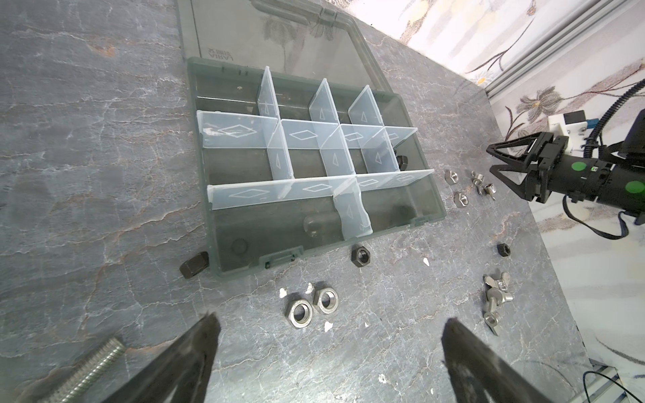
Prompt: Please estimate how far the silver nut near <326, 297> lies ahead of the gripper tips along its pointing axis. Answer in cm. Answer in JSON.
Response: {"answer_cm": 11.4}

